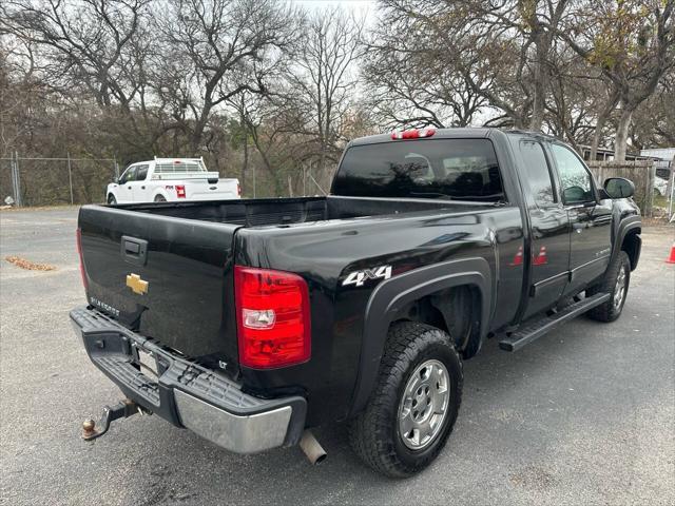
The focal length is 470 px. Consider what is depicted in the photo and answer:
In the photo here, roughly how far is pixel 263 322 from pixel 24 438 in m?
2.12

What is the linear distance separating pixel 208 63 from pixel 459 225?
84.9ft

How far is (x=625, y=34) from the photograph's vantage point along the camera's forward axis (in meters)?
13.0

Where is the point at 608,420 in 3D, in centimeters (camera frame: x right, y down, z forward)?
(184, 113, 322)

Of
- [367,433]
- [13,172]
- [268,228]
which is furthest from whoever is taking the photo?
[13,172]

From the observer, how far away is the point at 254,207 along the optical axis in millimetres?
4062

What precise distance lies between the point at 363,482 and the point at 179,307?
1.36 metres

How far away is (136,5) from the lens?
25.5 meters

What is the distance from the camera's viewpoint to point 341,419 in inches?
87.0

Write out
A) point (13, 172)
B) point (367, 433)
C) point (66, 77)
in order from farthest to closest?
point (66, 77) > point (13, 172) > point (367, 433)

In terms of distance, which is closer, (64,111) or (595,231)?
(595,231)

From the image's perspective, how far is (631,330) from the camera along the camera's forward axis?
5090 mm

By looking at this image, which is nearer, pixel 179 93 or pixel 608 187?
pixel 608 187

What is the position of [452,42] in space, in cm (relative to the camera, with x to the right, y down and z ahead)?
(395, -719, 1622)

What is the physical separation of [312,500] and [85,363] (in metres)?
2.61

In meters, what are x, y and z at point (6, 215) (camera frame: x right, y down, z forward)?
(-12.11, -1.37, 17.38)

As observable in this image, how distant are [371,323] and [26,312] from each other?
4.96 m

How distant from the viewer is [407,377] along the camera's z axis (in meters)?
2.43

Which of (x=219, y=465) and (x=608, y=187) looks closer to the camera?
(x=219, y=465)

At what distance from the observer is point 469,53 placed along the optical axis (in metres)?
16.6

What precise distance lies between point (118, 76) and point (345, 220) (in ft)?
90.5

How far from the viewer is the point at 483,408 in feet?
11.1

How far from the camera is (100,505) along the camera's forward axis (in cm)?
236
